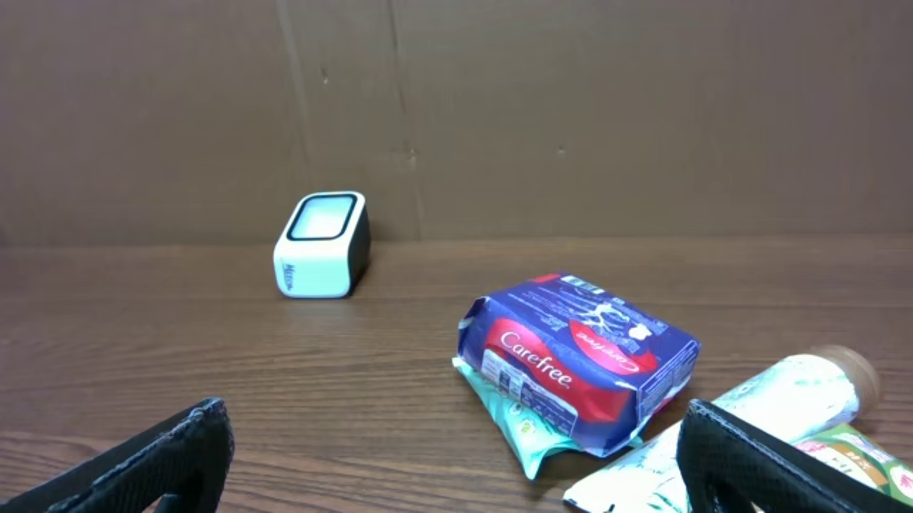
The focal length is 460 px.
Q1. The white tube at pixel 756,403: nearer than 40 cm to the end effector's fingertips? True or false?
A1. true

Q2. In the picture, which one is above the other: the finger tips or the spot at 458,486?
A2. the finger tips

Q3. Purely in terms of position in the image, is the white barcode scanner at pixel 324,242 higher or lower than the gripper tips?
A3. higher

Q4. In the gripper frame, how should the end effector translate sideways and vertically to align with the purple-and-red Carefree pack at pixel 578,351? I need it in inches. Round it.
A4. right by 3; down by 4

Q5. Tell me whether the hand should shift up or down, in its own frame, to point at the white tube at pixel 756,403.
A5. down

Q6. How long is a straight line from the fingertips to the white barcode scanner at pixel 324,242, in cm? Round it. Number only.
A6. 45

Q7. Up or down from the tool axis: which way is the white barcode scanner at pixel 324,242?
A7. down

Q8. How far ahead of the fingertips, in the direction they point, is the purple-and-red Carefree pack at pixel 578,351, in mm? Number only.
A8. 156

